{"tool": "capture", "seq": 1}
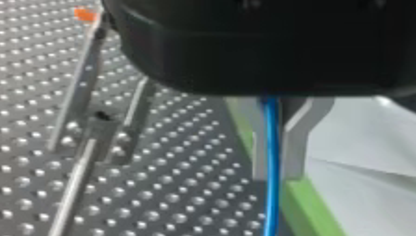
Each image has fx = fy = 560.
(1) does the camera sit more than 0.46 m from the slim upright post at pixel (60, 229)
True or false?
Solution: False
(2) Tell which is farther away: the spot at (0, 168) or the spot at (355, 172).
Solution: The spot at (355, 172)
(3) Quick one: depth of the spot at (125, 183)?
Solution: About 0.391 m
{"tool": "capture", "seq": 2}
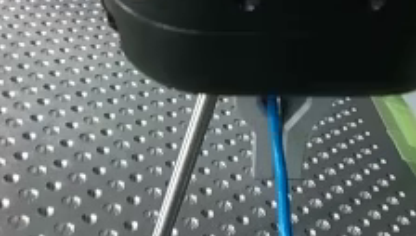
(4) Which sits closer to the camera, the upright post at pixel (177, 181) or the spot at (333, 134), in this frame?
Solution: The upright post at pixel (177, 181)
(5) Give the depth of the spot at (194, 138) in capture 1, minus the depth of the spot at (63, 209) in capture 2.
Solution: 0.203 m
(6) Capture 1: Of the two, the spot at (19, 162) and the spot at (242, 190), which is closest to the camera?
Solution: The spot at (19, 162)
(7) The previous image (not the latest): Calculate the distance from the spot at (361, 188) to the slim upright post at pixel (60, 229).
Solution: About 0.348 m
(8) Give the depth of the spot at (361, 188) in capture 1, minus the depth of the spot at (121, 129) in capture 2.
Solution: 0.170 m
